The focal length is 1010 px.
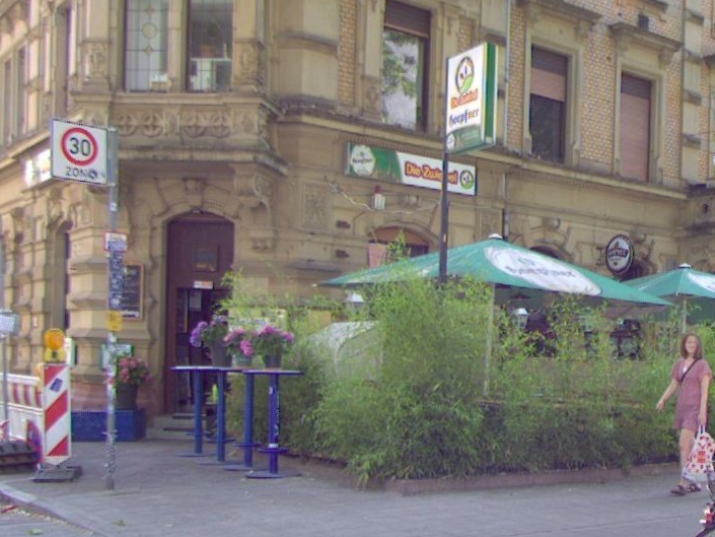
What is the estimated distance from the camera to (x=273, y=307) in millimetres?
15973

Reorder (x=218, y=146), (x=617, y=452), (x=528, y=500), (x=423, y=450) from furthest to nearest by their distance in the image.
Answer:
(x=218, y=146) → (x=617, y=452) → (x=423, y=450) → (x=528, y=500)

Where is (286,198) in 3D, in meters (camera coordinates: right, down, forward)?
(-1.07, -1.05, 16.56)

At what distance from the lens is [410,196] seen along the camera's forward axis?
57.4ft

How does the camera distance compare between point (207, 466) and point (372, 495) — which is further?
point (207, 466)

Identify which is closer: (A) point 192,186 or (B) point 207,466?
(B) point 207,466

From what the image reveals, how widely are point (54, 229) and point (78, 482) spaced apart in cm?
901

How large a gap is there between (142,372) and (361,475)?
6.55 m

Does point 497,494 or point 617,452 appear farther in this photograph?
point 617,452

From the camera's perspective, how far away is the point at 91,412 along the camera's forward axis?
16.2 metres

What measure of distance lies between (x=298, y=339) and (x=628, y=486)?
15.2ft

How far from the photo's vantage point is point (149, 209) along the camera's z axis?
1712 centimetres

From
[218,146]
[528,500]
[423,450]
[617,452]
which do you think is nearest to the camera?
[528,500]

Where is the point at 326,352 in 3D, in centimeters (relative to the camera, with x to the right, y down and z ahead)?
(-37, 101, 1271)

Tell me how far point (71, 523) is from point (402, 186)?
9.85m

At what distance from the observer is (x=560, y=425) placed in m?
11.8

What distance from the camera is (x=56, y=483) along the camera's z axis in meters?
11.5

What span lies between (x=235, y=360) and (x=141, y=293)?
480cm

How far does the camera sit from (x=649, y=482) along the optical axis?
11343 millimetres

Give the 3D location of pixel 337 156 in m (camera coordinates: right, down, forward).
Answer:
(-0.29, -1.74, 17.01)

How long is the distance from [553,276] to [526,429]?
10.1 feet

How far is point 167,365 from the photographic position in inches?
680

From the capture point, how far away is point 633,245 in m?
19.5
